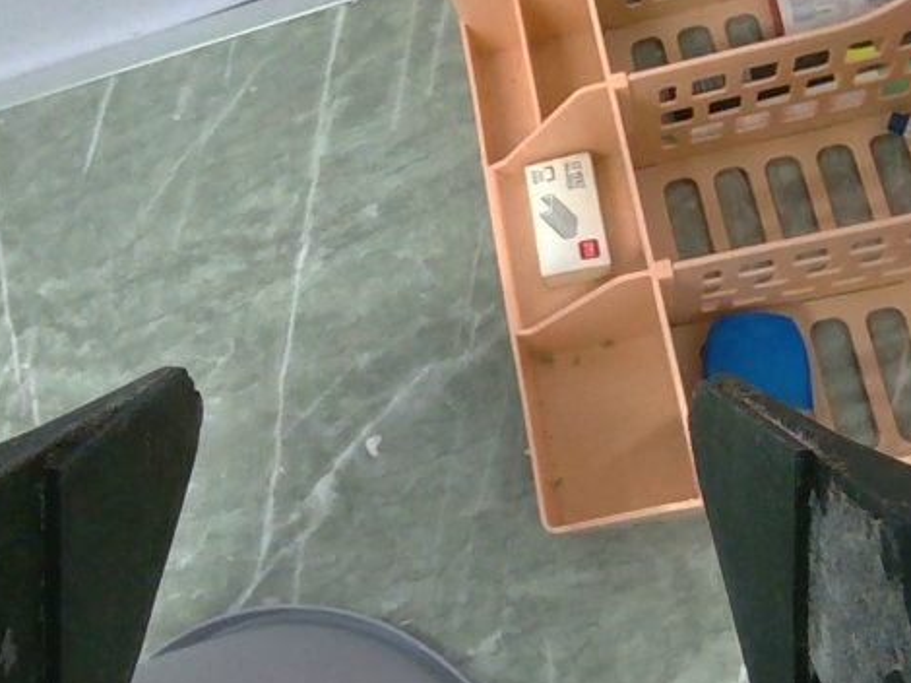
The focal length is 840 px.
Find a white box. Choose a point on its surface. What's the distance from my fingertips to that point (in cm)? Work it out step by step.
Where the fingertips would meet: at (441, 393), depth ≈ 14.9 cm
White box: at (565, 204), depth ≈ 37.1 cm
Forward = object depth - fingertip depth = 37.1 - 14.9 = 22.2 cm
Right of the fingertips ≈ 4.6 cm
Down from the fingertips ≈ -5.5 cm
Distance = sqrt(forward^2 + right^2 + down^2) = sqrt(22.2^2 + 4.6^2 + (-5.5)^2) = 23.3 cm
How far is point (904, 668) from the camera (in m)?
0.08
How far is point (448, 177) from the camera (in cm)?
43.6
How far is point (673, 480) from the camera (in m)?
0.36
